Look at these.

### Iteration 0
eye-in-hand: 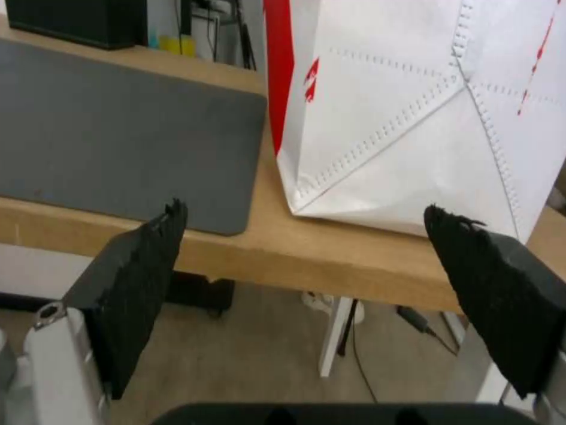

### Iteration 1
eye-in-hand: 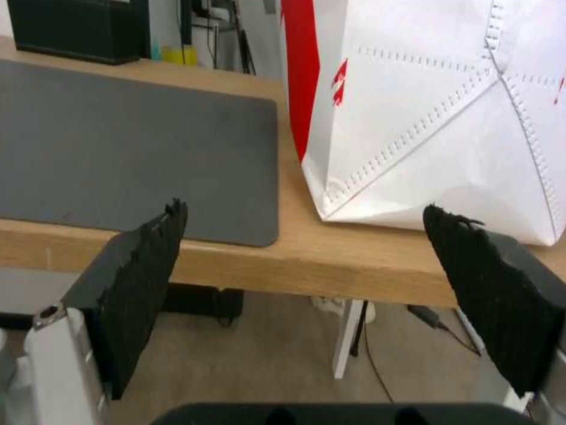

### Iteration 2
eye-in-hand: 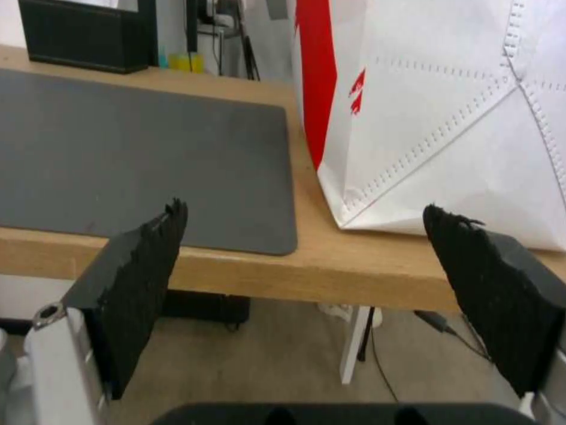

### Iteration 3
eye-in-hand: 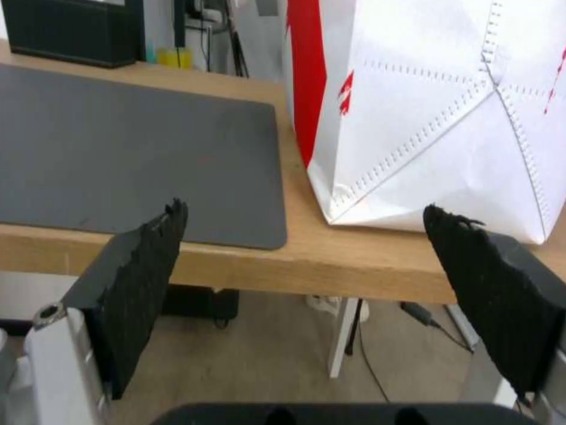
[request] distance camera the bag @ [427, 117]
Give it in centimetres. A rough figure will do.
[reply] Roughly 21 centimetres.
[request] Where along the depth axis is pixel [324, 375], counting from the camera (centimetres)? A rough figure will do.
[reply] Roughly 107 centimetres.
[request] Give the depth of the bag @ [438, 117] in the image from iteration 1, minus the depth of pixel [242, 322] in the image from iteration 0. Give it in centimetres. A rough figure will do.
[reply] -97 centimetres.
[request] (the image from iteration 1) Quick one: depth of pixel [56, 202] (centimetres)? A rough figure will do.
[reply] Roughly 21 centimetres.
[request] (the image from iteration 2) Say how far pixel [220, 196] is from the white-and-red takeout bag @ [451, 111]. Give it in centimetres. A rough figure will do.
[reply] Roughly 18 centimetres.
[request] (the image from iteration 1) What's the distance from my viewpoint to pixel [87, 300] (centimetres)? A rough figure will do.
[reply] Roughly 7 centimetres.
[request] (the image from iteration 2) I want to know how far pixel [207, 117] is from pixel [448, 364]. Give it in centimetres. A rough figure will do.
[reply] Roughly 125 centimetres.
